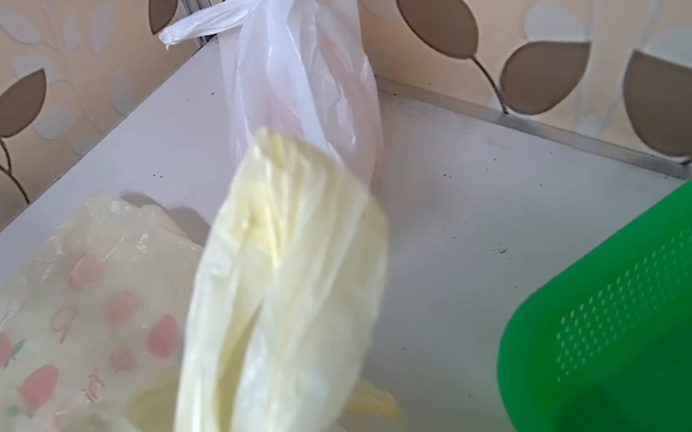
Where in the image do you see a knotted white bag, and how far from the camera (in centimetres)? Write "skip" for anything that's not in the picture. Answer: 304,62, 39.6 cm
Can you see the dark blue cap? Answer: no
